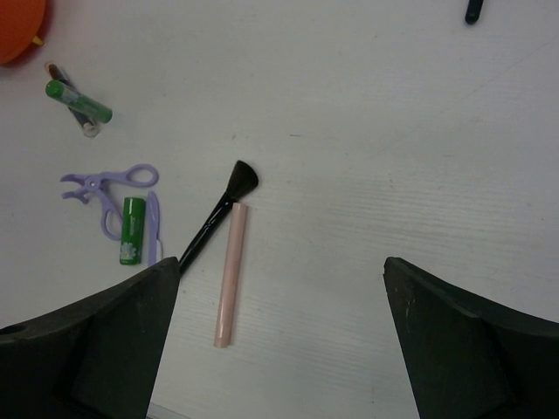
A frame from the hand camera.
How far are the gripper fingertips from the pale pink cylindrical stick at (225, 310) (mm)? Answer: Around 174 mm
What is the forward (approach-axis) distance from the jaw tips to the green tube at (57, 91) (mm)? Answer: Around 227 mm
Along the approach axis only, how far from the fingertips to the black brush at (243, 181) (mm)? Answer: Around 150 mm
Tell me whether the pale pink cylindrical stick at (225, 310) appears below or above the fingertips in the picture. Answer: Below
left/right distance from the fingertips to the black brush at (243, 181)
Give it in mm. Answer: Left by 34 mm
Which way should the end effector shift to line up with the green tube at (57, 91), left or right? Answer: Left
